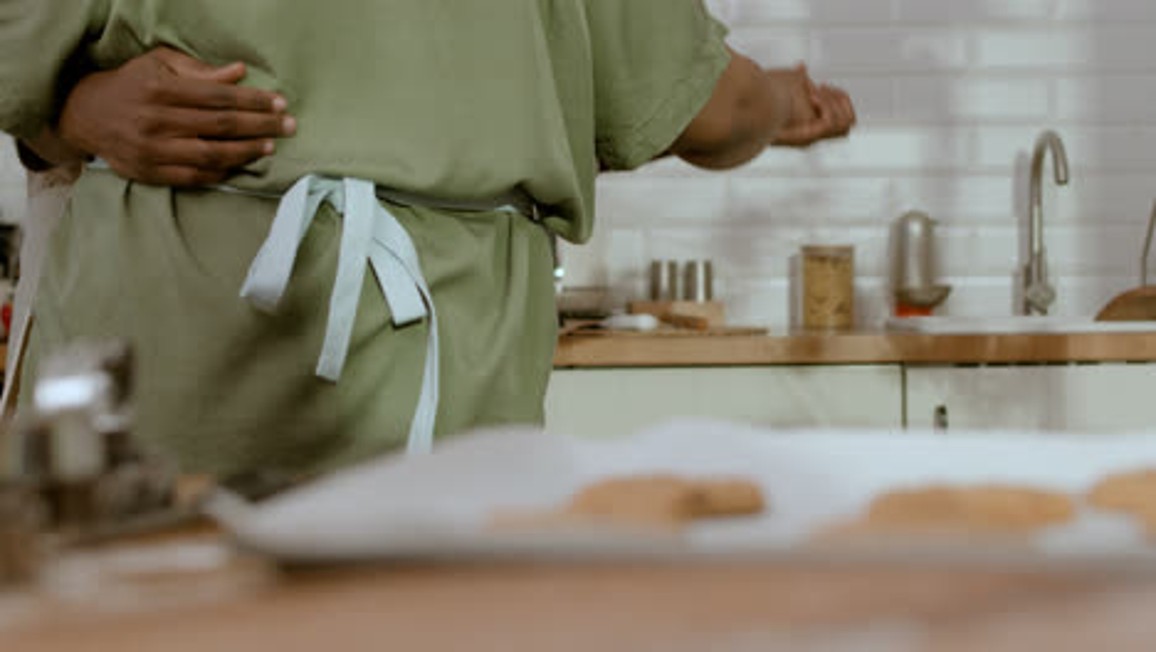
Q: Tell me the distance from the viewpoint to the metal canister at <917, 263>. I need it in metres. Just the number.
A: 3.47
Q: Taking depth into account, what's the distance between the metal canister at <917, 263> and the metal faucet at <1038, 253>? I need it in metres. Just the number.
A: 0.23
Q: Is the metal faucet less than 2 metres away from where the picture was taken?
A: no
Q: Is the point at <1147, 305> or is the point at <107, 196> the farther one from the camera?
A: point at <1147, 305>
Q: I want to know how far the point at <391, 401> is from the camera. I need it in metres. Just the number.
A: 2.05
Q: what is distance of the point at <626, 139> to the camera
I need it in metres. Just the number.
A: 2.26
Q: If you measured straight from the point at <391, 401> to the point at <1147, 305> with a ruler, what would you get? I need it in metres. Just the number.
A: 1.55
